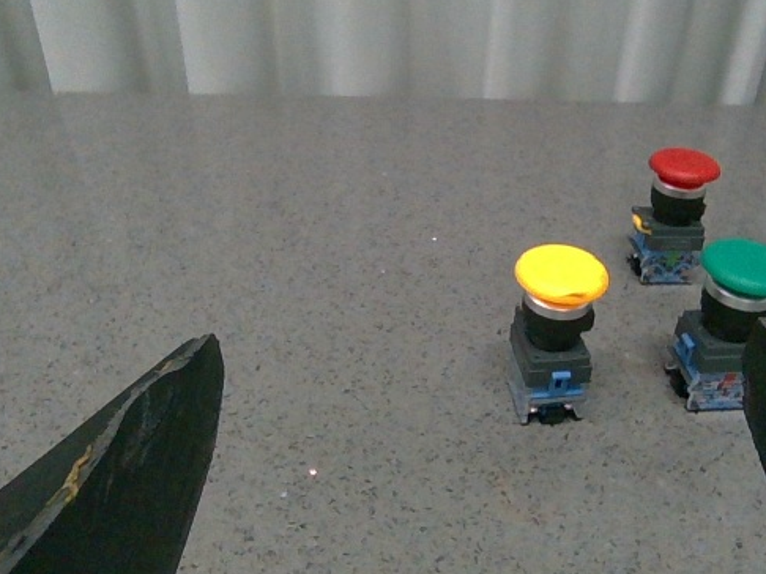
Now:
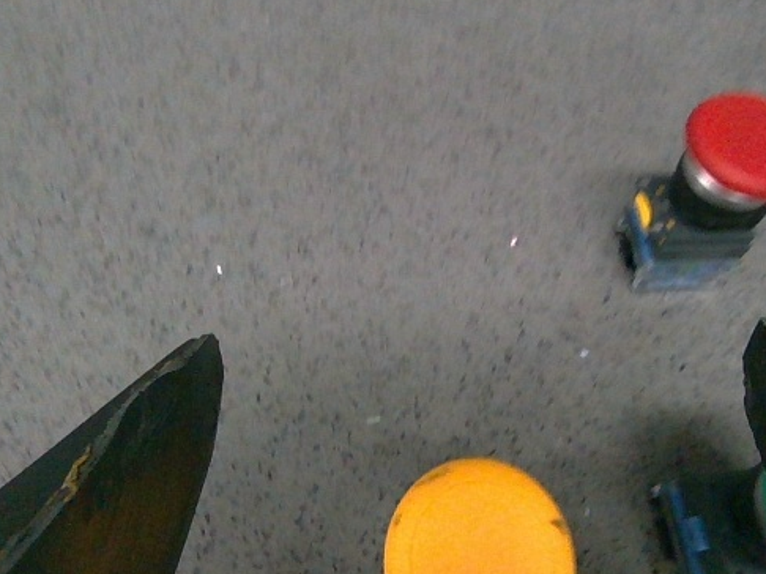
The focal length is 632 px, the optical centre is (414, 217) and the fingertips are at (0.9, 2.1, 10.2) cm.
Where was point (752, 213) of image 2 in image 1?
[697, 201]
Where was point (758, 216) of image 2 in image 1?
[702, 206]
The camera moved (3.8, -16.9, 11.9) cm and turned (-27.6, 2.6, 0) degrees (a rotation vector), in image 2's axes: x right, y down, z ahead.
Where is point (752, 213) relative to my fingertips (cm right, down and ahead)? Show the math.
Same point in image 1: (697, 201)
Lens distortion: small
With the camera's turn undone = (697, 201) rotated by (27.6, -2.6, 0) degrees = (700, -130)
Shift in y = -130 − 213 = -343 px
Pixels from centre = -130 − 217 = -347 px
Depth = (focal length × move down − pixels from centre × move ahead) ÷ shift = (632 × (-16.9) − (-347) × 11.9) ÷ (-343) = (-10680.8 − (-4129.3)) ÷ (-343) = -6551.5 ÷ (-343) = 19.1 cm
Right of the camera = (x − centre x) × depth ÷ focal length = (752 − 414) × 19.1 ÷ 632 = 10.2 cm
Down from the camera = (y − centre y) × depth ÷ focal length = (213 − 217) × 19.1 ÷ 632 = -0.1 cm
From the fingertips = (right, down, depth) − fingertips = (10.2, -0.1, 19.1) − (0.9, 2.1, 10.2) = (9.3, -2.2, 8.9) cm
Between the fingers? no
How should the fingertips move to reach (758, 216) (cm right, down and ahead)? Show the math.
Same point in image 1: (702, 206)
Lens distortion: small
With the camera's turn undone = (702, 206) rotated by (27.6, -2.6, 0) degrees = (704, -124)
Shift in y = -124 − 216 = -340 px
Pixels from centre = -124 − 217 = -341 px
Depth = (focal length × move down − pixels from centre × move ahead) ÷ shift = (632 × (-16.9) − (-341) × 11.9) ÷ (-340) = (-10680.8 − (-4057.9)) ÷ (-340) = -6622.9 ÷ (-340) = 19.5 cm
Right of the camera ≈ 10.8 cm
Down from the camera ≈ 0.0 cm
From the fingertips = (right, down, depth) − fingertips = (10.8, 0.0, 19.5) − (0.9, 2.1, 10.2) = (9.9, -2.1, 9.3) cm
Between the fingers? no
